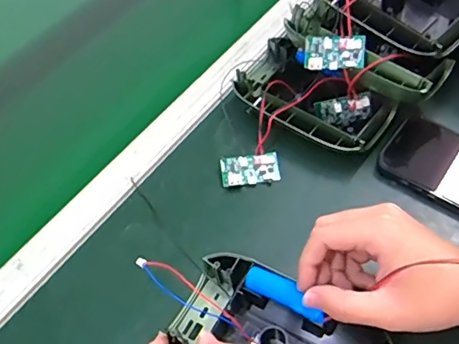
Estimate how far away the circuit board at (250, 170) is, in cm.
50.6
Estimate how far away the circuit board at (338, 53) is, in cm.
48.1
